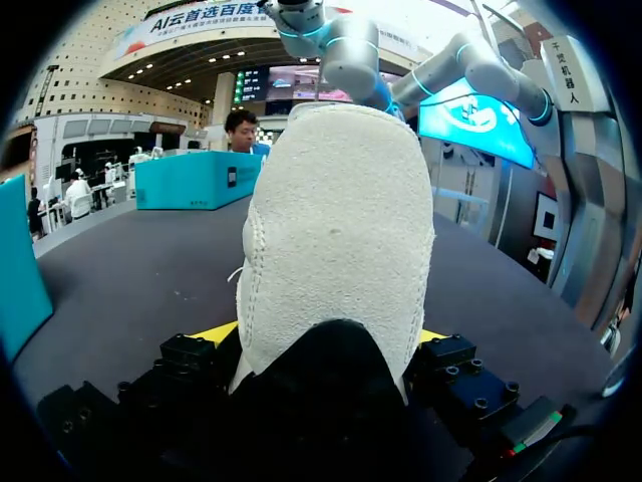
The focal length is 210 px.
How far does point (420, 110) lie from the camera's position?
46.90 inches

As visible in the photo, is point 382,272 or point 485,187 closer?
point 382,272

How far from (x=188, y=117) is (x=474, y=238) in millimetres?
8058

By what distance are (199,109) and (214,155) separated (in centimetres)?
793.7

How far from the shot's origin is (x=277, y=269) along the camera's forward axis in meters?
0.066

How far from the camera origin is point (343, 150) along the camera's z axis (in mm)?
67

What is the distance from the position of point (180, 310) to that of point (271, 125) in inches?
244.51

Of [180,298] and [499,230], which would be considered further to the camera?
[499,230]

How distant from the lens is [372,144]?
6.7 cm

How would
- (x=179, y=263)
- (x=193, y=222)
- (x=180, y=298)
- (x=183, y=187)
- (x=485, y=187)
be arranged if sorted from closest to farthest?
(x=180, y=298) → (x=179, y=263) → (x=193, y=222) → (x=183, y=187) → (x=485, y=187)

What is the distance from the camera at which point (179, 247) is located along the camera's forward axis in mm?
244

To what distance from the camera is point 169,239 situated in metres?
0.267

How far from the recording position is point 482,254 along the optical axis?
1.002ft

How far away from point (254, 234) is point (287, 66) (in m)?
6.772

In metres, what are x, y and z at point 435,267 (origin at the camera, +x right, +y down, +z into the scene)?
(0.153, 0.028, 0.248)

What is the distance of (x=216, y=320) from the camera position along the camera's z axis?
0.446 feet

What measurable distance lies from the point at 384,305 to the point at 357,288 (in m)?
0.011

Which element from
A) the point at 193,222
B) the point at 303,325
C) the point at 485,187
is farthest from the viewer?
the point at 485,187

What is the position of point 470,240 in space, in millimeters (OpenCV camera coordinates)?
(335, -12, 383)

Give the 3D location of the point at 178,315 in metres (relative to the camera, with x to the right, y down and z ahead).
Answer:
(-0.109, 0.054, 0.131)

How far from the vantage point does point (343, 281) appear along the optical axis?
6.5cm

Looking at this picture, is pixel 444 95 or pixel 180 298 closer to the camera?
pixel 180 298

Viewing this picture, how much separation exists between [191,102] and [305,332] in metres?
8.359
